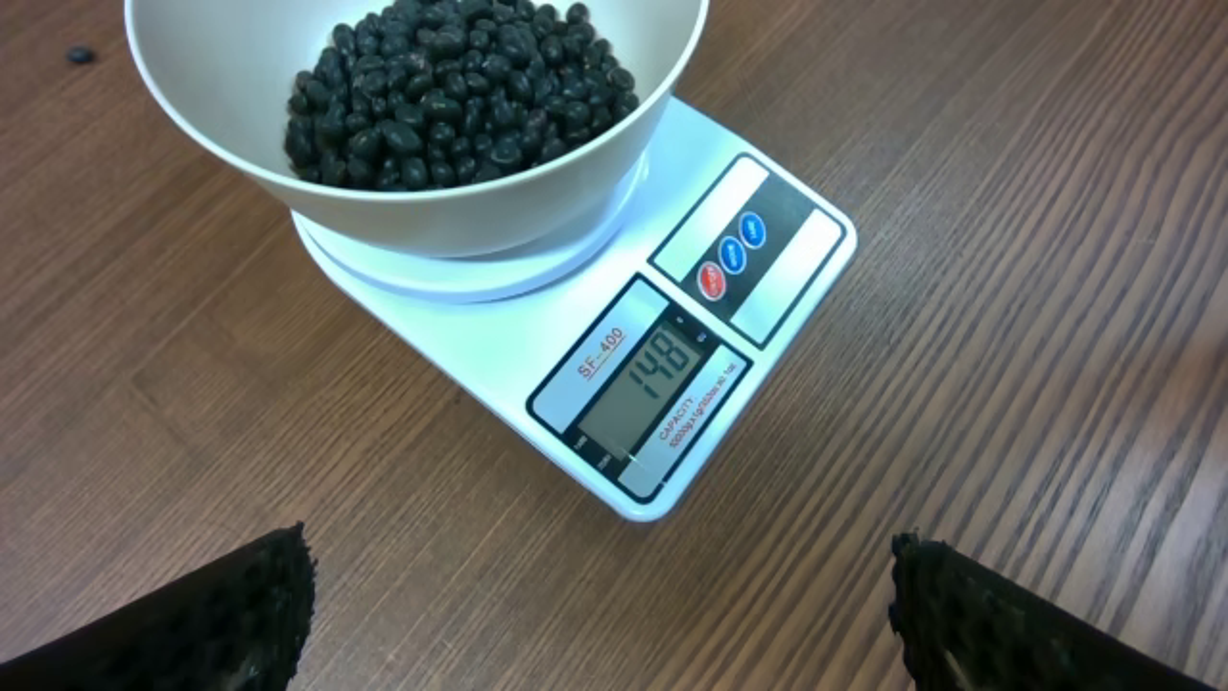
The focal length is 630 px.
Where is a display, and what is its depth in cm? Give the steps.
Pixel: (645, 384)
Opposite edges: (601, 442), (683, 336)
Span in pixels = sqrt((683 - 601)^2 + (442 - 336)^2) = 134 px
Physical span: about 5.0 cm
Depth = focal length * physical span / span in pixels = 630 * 5.0 / 134 = 23.5 cm
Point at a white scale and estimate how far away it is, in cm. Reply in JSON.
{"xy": [611, 333], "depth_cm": 22.9}
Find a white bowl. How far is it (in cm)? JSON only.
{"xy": [223, 50], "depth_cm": 20.5}
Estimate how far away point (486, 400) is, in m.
0.220
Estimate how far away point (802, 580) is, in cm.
22.3
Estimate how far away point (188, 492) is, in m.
0.226
